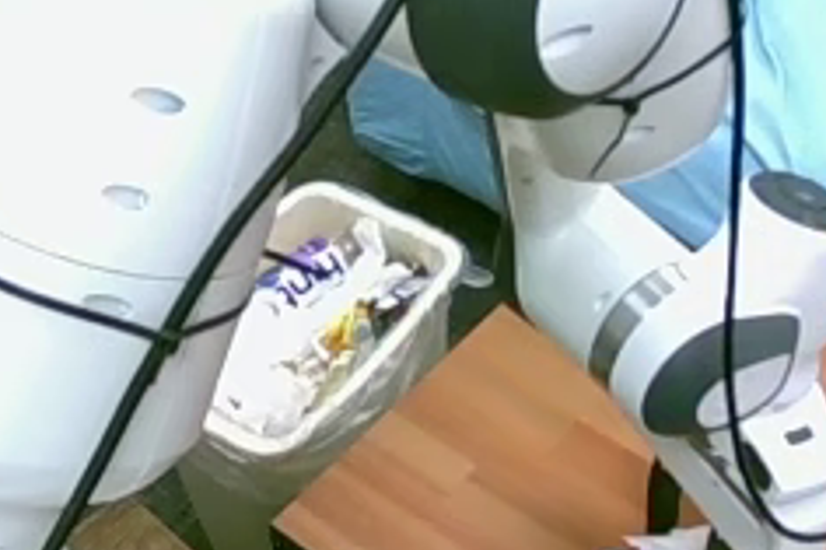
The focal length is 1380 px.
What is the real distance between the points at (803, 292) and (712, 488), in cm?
18.9
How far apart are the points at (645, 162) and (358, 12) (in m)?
0.20
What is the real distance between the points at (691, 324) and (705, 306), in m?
0.01
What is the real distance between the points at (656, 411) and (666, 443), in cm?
20.5
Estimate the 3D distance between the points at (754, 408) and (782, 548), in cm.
11.7
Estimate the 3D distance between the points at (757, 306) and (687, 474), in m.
0.21
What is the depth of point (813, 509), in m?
0.85
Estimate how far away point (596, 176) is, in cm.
61.6
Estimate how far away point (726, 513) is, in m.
0.91
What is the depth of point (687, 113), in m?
0.58
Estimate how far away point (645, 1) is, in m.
0.41
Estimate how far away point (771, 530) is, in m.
0.86
